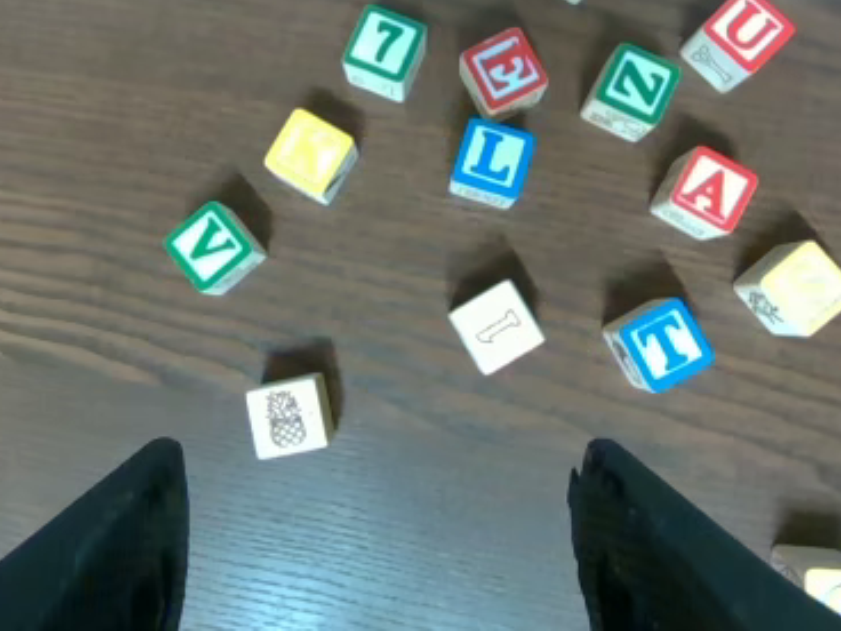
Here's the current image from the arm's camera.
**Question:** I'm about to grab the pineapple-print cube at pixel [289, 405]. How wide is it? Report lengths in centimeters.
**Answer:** 3.5 centimeters

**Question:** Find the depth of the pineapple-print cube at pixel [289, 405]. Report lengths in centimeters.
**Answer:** 31.4 centimeters

